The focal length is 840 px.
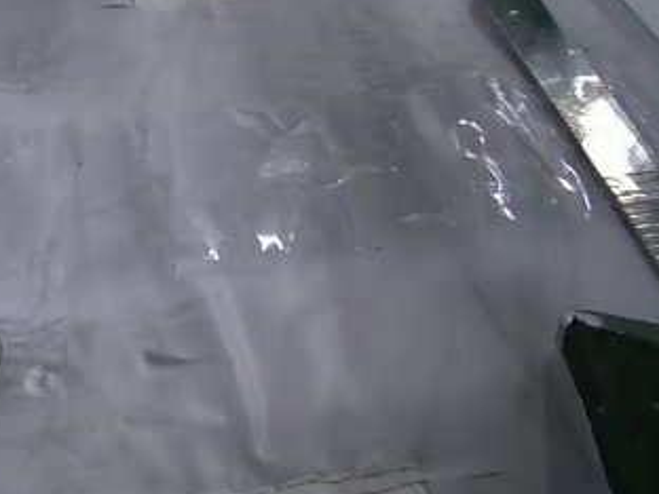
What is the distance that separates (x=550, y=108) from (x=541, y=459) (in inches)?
2.59

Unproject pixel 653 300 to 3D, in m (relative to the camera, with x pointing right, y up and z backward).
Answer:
(0.042, -0.007, -0.116)

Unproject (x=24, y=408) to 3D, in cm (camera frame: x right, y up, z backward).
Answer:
(-3.7, -2.0, -9.8)

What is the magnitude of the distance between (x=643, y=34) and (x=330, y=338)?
0.299ft

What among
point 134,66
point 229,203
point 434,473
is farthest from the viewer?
point 134,66

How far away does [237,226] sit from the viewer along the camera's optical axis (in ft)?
0.396

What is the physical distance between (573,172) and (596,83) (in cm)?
2.4

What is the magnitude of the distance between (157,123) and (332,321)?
49mm

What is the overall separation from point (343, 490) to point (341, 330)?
0.022 meters

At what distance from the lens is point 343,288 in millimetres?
114

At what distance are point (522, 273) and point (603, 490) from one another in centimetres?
3.2

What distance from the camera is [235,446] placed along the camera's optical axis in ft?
0.319

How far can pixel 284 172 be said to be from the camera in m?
0.129

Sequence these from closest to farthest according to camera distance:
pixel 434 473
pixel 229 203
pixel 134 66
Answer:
1. pixel 434 473
2. pixel 229 203
3. pixel 134 66

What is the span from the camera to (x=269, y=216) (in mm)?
123

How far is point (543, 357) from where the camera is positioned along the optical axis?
109 mm

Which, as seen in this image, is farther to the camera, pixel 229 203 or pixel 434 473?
pixel 229 203

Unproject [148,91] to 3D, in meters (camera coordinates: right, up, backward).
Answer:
(-0.031, 0.027, -0.142)

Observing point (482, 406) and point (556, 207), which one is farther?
point (556, 207)

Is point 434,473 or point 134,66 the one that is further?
point 134,66

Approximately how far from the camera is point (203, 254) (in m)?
0.117

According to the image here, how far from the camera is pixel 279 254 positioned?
0.386ft

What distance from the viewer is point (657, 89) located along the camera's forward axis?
149mm
